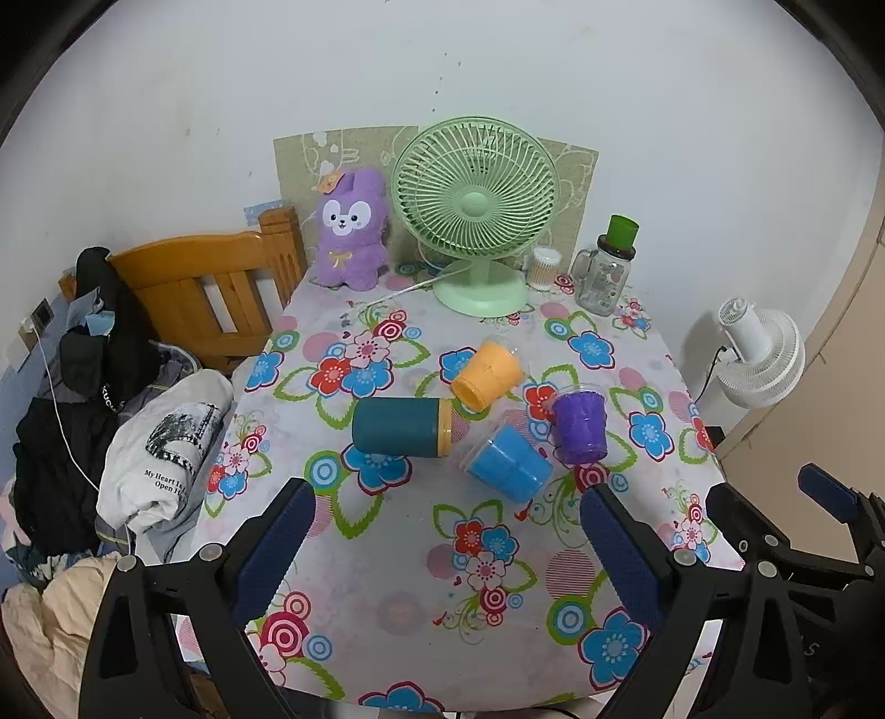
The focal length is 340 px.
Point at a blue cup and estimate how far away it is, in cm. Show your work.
Pixel: (505, 460)
Opposite edges: (490, 486), (530, 443)
Apparent span = √((530 - 490)² + (486 - 443)²) = 59 px
Physical span ≈ 6.1 cm
Distance from the camera = focal length × physical span / apparent span = 340 × 6.1 / 59 = 35.2 cm
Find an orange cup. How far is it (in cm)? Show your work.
Pixel: (493, 370)
Opposite edges: (470, 360), (508, 390)
Apparent span = √((508 - 470)² + (390 - 360)²) = 48 px
Physical span ≈ 6.1 cm
Distance from the camera = focal length × physical span / apparent span = 340 × 6.1 / 48 = 43.2 cm
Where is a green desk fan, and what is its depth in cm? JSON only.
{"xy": [474, 183], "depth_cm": 36.0}
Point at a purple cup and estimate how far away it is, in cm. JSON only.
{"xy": [579, 405], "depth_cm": 37.3}
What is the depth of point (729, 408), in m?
1.101
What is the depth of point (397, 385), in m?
0.463
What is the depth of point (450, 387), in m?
0.464
